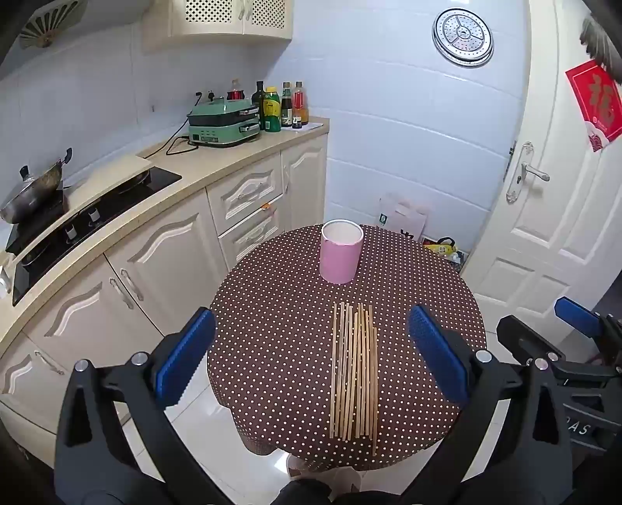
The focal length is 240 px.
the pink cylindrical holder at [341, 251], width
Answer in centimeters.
7.5 centimeters
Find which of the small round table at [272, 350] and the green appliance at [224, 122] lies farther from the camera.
The green appliance
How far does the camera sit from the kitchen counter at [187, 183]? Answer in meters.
0.656 meters
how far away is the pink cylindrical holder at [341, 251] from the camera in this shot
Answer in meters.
0.426 meters
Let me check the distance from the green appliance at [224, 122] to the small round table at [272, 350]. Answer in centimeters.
85.5 centimeters
